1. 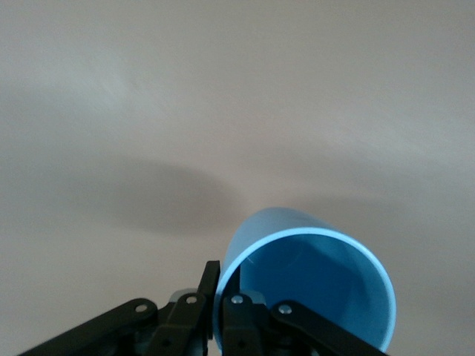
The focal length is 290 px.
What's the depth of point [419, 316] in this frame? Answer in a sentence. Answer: Along the camera's viewing axis, point [419, 316] is 33.3 centimeters out.
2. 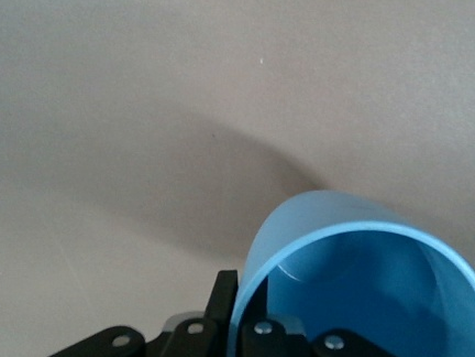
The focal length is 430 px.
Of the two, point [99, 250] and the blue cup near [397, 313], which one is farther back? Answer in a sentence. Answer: Of the two, point [99, 250] and the blue cup near [397, 313], the farther is point [99, 250].
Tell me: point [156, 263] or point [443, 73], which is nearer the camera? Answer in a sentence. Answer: Of point [156, 263] and point [443, 73], the lower depth value goes to point [443, 73].
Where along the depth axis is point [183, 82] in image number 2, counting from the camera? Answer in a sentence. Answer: Point [183, 82] in image number 2 sits 22.3 centimeters from the camera.
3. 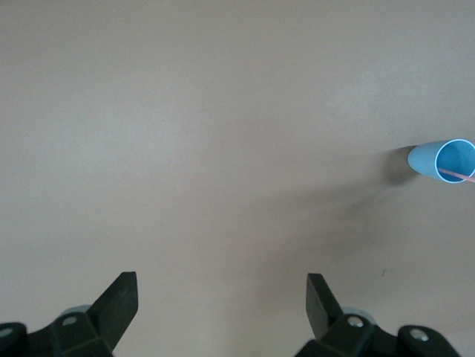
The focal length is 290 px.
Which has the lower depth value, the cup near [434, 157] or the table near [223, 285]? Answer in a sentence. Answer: Between the table near [223, 285] and the cup near [434, 157], the nearer to the camera turns out to be the cup.
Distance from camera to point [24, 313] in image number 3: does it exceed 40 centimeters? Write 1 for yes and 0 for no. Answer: 1
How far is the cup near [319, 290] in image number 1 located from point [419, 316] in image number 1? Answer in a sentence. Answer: The estimated distance from point [419, 316] in image number 1 to the cup near [319, 290] in image number 1 is 22.9 centimeters.
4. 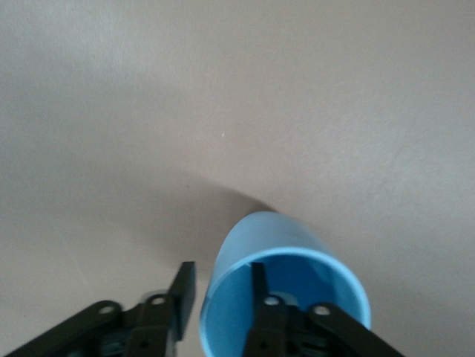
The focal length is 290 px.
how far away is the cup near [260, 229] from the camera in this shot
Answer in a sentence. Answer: The cup near [260, 229] is at a depth of 15.9 centimeters.
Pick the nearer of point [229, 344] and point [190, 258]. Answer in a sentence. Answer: Between point [229, 344] and point [190, 258], the one that comes first in depth is point [229, 344].
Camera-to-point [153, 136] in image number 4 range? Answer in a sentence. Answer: From where the picture was taken, point [153, 136] in image number 4 is about 20.9 centimeters away.
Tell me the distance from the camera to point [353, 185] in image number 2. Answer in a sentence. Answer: Point [353, 185] in image number 2 sits 22.7 centimeters from the camera.
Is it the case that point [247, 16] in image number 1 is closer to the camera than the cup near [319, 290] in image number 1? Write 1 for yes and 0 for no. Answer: 0
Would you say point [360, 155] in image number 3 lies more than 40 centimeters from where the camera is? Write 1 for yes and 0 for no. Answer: 1
